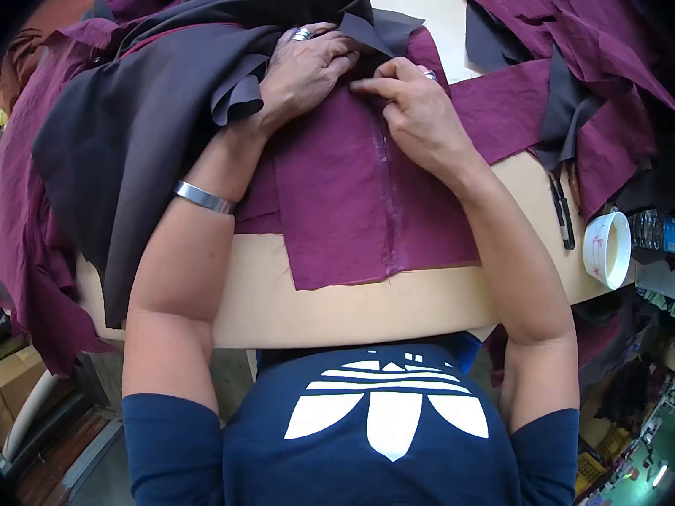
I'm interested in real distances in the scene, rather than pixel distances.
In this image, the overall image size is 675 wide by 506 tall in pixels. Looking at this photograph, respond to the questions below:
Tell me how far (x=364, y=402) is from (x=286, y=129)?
0.236 meters

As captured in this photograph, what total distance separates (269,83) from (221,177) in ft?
0.269

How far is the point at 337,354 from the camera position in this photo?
0.230m

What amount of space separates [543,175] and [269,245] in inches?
12.59

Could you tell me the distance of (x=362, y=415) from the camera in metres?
0.169

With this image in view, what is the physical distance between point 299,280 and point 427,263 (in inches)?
4.68

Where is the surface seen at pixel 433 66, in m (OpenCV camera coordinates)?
(0.091, -0.181, 0.188)

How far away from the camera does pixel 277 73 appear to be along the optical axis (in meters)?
0.162

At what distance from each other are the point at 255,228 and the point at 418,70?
19.9 cm

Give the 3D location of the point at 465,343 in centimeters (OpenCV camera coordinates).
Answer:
(20.6, 14.3, 36.2)

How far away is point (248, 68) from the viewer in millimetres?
158

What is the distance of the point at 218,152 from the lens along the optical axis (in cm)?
16.5

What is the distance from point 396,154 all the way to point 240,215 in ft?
0.487

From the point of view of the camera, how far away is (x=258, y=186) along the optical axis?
0.215m

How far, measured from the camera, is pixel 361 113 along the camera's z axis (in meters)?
0.210

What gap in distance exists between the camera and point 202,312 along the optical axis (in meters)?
0.198

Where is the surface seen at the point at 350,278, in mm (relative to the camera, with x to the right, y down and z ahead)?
(12, 22, 230)

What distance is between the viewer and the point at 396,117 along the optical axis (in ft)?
0.569
